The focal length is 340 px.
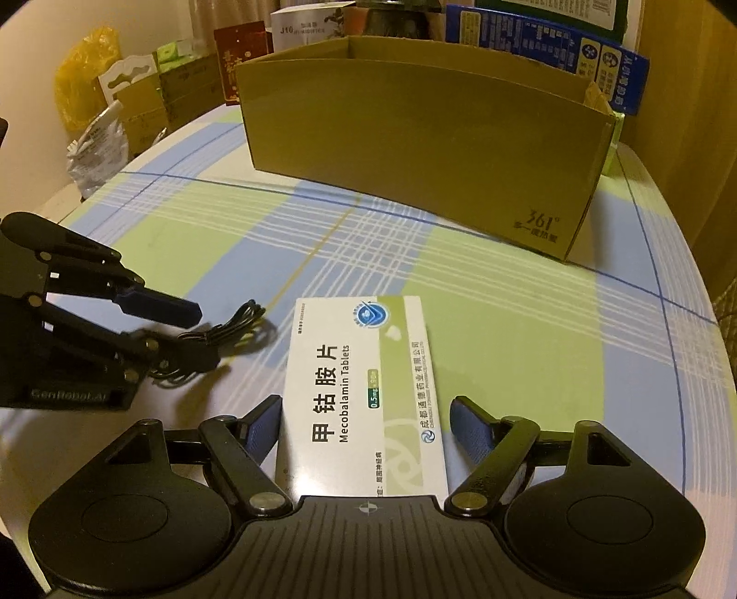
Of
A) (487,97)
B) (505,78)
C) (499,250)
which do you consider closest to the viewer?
(487,97)

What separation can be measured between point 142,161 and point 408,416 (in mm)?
546

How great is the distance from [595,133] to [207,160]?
42.9 cm

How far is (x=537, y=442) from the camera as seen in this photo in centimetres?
8.1

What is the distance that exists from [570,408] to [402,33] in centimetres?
50.4

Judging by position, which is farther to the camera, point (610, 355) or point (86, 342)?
point (610, 355)

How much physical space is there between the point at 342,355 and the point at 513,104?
0.629ft

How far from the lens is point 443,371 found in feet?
0.624

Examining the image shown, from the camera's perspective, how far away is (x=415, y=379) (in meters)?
0.134

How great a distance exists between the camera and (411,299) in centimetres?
16.3

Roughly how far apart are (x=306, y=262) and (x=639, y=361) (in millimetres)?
257

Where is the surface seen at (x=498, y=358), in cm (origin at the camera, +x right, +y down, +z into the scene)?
(7.8, 2.4, 19.5)

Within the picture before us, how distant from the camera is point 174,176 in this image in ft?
1.196

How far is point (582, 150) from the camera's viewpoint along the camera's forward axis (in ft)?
0.578

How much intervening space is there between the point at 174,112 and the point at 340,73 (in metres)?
1.088

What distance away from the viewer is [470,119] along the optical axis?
20.5 centimetres

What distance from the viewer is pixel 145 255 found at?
265 mm

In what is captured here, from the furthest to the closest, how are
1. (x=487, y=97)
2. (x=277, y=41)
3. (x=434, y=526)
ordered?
(x=277, y=41) > (x=487, y=97) > (x=434, y=526)

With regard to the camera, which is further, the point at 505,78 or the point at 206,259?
the point at 505,78

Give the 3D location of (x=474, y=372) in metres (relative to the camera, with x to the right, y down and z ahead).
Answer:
(0.061, 0.031, 0.189)

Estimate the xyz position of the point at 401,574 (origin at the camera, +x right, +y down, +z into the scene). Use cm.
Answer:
(0.5, 3.8, 4.1)

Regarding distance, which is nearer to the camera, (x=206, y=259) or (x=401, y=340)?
(x=401, y=340)

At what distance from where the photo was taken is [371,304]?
16.0 centimetres
